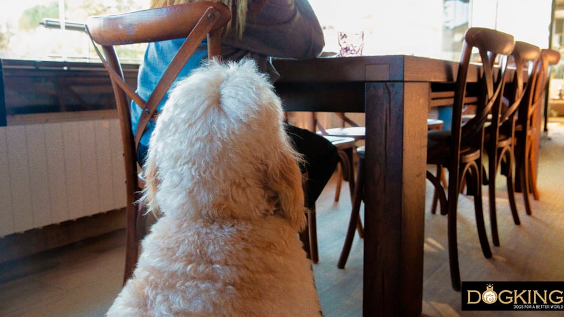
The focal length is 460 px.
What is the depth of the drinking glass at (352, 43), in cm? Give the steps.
Endpoints: (337, 43), (364, 43)
Physical size ≈ 10.4 cm
Apparent size = 364 - 337 = 27 px
Depth = focal length · physical size / apparent size = 460 · 10.4 / 27 = 177.2 cm
